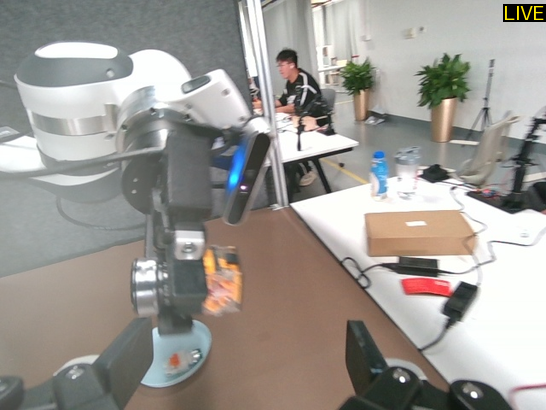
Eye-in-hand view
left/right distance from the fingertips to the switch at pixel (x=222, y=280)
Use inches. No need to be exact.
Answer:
left by 1 inch
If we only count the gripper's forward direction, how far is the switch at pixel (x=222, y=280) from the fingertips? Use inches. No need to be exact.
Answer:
4 inches
